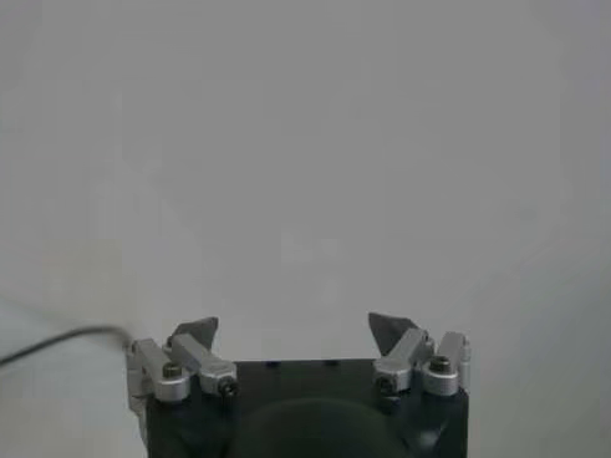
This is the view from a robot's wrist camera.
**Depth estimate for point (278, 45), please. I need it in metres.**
0.380

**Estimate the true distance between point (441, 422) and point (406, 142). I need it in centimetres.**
28.5

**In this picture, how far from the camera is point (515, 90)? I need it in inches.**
13.7

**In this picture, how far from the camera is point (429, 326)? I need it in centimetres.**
40.5

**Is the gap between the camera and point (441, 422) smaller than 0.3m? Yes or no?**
yes

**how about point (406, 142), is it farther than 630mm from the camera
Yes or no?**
no

